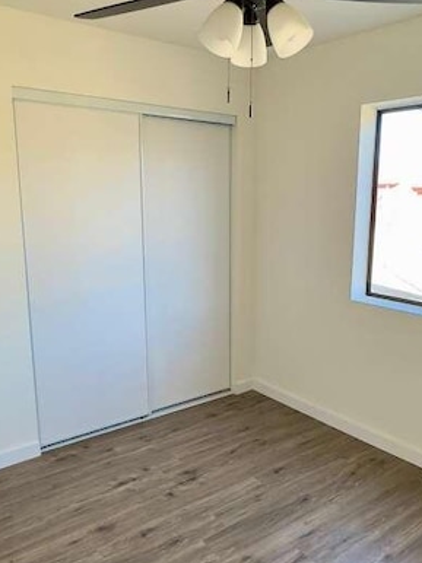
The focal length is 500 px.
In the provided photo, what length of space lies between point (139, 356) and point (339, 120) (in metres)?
2.06

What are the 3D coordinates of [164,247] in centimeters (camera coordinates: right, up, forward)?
(-31, 23, 350)

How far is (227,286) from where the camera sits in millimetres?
3873

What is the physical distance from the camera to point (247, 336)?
4.04m

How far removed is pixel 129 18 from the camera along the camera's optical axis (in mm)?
2797

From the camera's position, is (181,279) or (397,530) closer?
(397,530)

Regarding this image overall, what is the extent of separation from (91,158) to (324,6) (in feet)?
5.12

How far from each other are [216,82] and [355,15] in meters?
1.12

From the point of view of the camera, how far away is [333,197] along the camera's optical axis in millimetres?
3276

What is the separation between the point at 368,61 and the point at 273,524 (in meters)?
2.64

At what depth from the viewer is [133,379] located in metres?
3.49

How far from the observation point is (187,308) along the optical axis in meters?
3.68

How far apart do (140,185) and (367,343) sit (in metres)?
1.79

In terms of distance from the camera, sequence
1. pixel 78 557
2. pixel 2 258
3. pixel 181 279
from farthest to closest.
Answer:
pixel 181 279, pixel 2 258, pixel 78 557

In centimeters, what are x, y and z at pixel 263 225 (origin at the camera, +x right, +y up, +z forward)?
(42, 43, 385)

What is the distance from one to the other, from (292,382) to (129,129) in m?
2.13

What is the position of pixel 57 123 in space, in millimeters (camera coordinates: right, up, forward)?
(-866, 907, 2977)

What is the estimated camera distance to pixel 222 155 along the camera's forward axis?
12.1 ft

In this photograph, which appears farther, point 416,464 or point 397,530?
point 416,464

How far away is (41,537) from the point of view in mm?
2384

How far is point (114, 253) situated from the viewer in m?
3.29

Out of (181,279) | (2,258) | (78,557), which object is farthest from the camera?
(181,279)

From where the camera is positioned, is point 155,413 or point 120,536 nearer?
point 120,536
